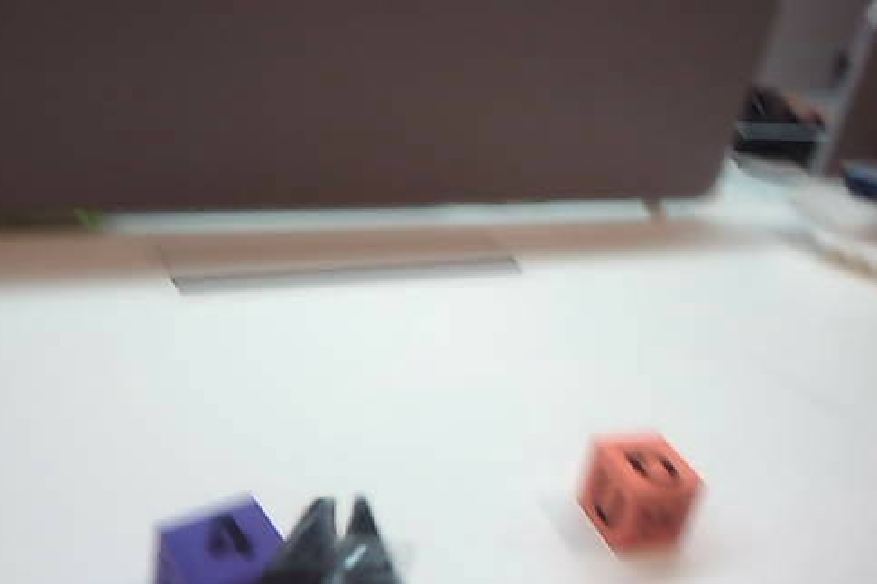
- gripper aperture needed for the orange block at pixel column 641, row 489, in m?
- 0.078 m.
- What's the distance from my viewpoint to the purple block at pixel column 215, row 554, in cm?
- 38.9 cm.
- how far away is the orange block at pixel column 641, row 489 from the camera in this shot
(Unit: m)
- 0.490 m.
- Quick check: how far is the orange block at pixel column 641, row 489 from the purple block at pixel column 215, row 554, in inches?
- 9.8 in.
